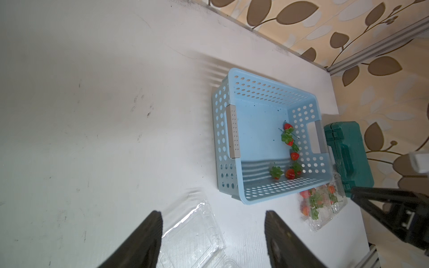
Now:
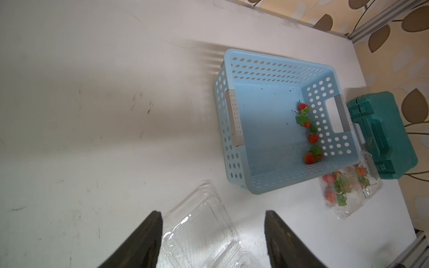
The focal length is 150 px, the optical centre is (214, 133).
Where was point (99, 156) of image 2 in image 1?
[93, 154]
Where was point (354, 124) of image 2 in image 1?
[328, 147]
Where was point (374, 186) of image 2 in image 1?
[341, 203]
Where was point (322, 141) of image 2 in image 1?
[302, 159]
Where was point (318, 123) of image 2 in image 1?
[299, 143]
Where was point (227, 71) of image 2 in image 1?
[230, 88]
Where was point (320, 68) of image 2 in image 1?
[305, 95]
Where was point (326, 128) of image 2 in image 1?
[306, 148]
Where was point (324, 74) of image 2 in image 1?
[308, 100]
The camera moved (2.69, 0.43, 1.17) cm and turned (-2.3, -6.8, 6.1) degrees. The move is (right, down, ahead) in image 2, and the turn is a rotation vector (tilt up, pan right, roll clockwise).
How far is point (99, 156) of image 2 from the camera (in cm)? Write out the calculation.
Match in image 1: (93, 154)
Lens distortion: small
Corrected for the turn = (93, 154) rotated by (2.3, 6.8, -6.1) degrees = (123, 157)
Parallax in x = 123 - 99 = 24 px
Pixels from centre = 123 - 214 = -91 px
Depth = (focal length × move right - pixels from centre × move ahead) / parallax = (150 × 2.69 - (-91) × 1.17) / 24 = (403.5 - (-106.47)) / 24 = 509.97 / 24 = 21.2 cm
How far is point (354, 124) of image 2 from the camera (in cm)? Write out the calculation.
Match in image 1: (328, 147)
Lens distortion: small
Corrected for the turn = (328, 147) rotated by (2.3, 6.8, -6.1) degrees = (359, 128)
Parallax in x = 359 - 354 = 5 px, too small to triangulate
Estimated depth ≈ 48.4 cm
